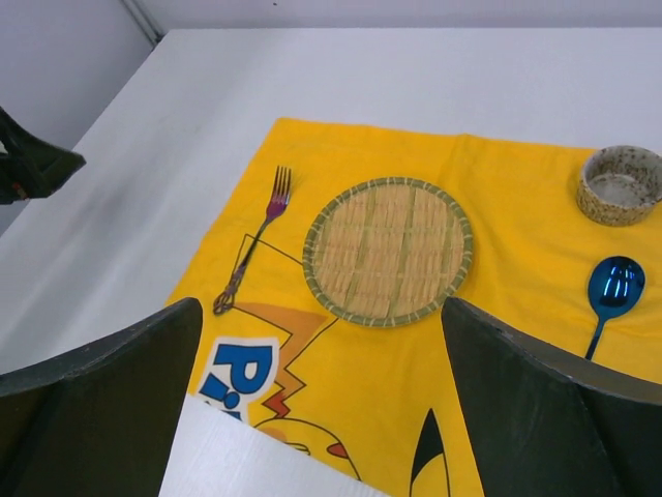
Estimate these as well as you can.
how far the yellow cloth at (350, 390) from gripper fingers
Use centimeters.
25.7 centimeters.

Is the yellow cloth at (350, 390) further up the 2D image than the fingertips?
No.

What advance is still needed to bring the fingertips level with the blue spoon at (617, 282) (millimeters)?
117 millimeters.

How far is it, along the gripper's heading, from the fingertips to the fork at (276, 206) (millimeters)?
298 millimeters.

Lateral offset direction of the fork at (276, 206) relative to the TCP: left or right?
Left.

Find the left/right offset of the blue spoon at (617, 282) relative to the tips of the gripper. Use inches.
Right by 9.7 inches.

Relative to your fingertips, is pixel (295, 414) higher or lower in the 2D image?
Lower.

